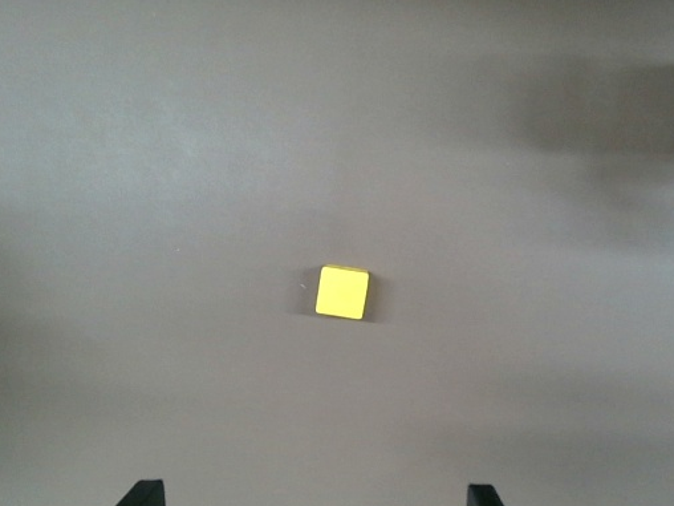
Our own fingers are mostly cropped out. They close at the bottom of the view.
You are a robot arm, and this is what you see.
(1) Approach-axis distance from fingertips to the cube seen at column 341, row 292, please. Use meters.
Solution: 0.38
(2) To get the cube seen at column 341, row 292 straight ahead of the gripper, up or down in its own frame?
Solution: up
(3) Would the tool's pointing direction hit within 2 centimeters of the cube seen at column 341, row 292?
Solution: no
